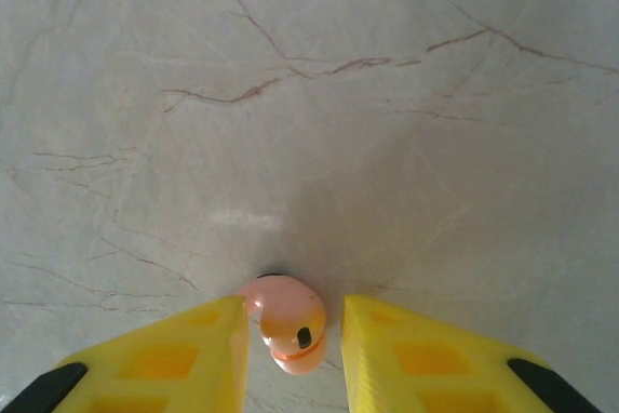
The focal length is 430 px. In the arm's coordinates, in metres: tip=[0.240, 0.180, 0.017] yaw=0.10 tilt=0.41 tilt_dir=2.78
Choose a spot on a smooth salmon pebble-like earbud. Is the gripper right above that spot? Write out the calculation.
Smooth salmon pebble-like earbud: pixel (285, 318)
Going straight down, the gripper lands at: (296, 313)
Error right in the image ≈ -0.002 m
Error up in the image ≈ -0.002 m
Image right, in the arm's axes = (cos(yaw), sin(yaw)) = (cos(0.10), sin(0.10)) = (0.995, 0.100)
Image up, in the arm's axes = (-sin(yaw), cos(yaw)) = (-0.100, 0.995)
Move = error right × image right + error up × image up = -0.002 × (0.995, 0.100) + (-0.002) × (-0.100, 0.995) = (-0.002, -0.002) m
Target = tip + move = (0.240, 0.180) + (-0.002, -0.002) = (0.238, 0.178) m
Distance to move = √((-0.002)² + (-0.002)²) = 0.003 m
Lined up (within 0.02 m)? 0.003 < 0.02, so yes
